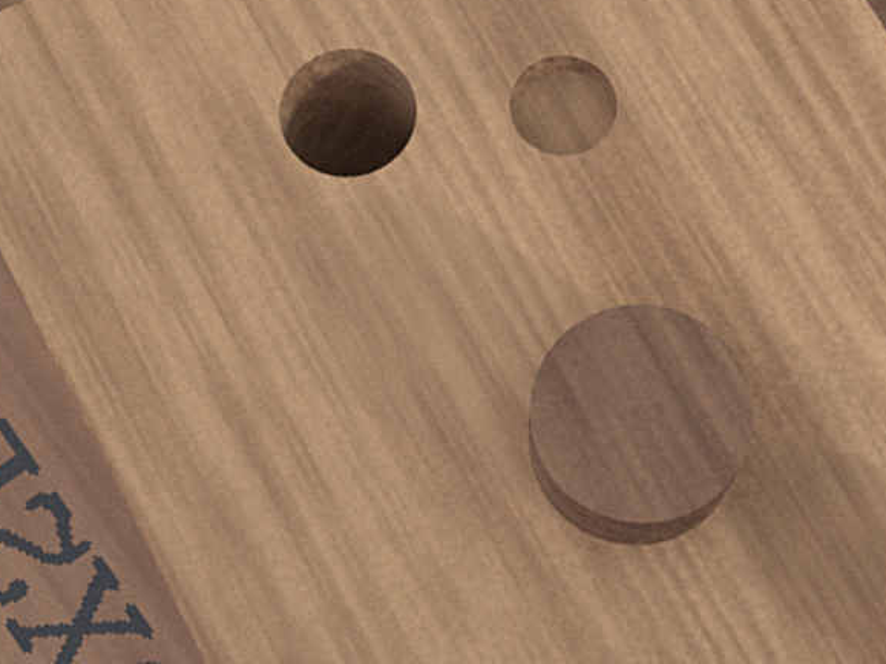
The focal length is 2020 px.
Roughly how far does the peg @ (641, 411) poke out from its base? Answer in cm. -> Approximately 2 centimetres.
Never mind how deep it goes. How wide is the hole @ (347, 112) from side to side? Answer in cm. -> Approximately 2 centimetres.
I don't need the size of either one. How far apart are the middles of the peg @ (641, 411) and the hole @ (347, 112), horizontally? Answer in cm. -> Approximately 7 centimetres.
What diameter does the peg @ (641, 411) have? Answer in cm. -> Approximately 3 centimetres.
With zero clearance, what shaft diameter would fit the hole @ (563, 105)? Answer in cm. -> Approximately 2 centimetres.
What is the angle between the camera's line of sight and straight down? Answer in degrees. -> Approximately 16 deg.
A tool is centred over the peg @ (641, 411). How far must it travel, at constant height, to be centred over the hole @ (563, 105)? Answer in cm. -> Approximately 6 centimetres.
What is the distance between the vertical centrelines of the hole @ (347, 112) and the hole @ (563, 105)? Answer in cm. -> Approximately 4 centimetres.
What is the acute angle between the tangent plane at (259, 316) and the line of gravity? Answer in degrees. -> Approximately 90 deg.
